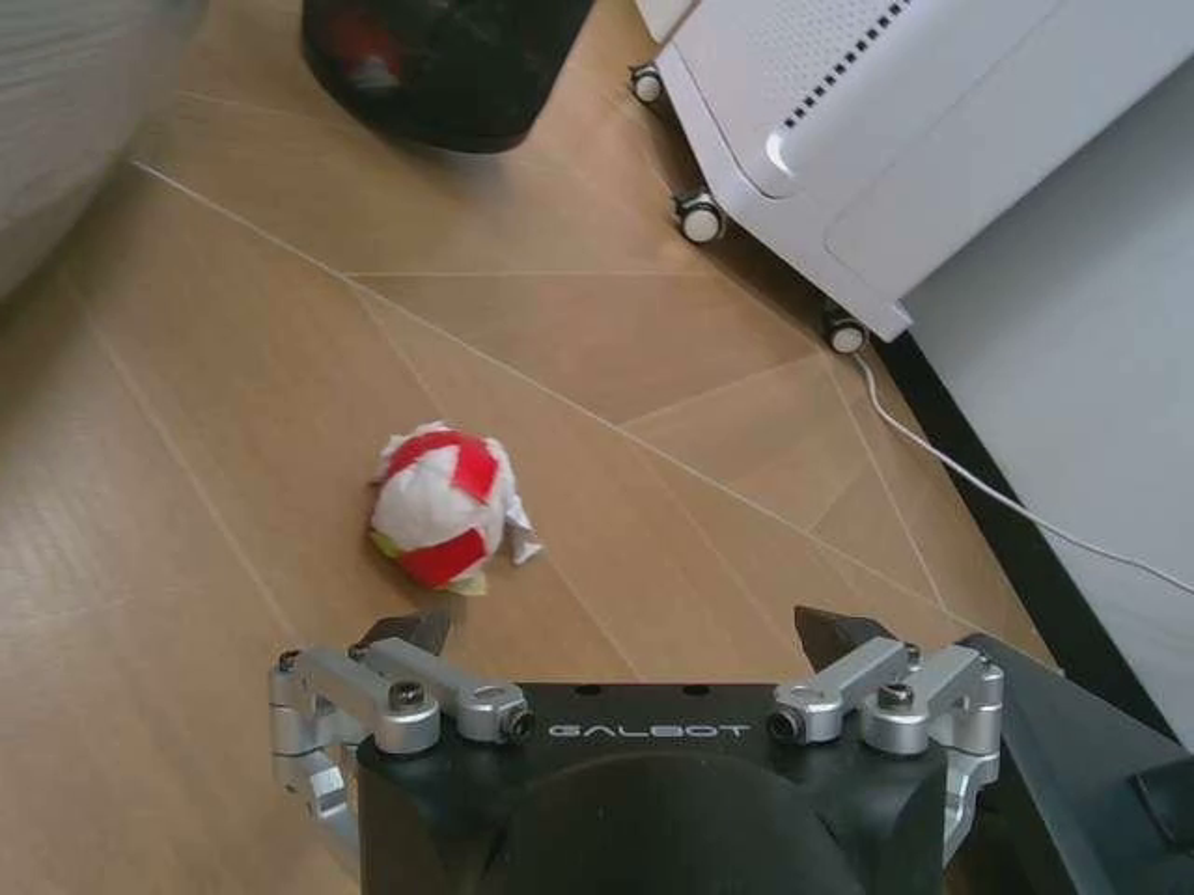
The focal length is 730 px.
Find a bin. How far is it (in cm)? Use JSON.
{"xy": [450, 64], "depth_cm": 50.8}
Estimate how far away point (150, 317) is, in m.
0.304
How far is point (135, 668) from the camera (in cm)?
22.0
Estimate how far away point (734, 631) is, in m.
0.437
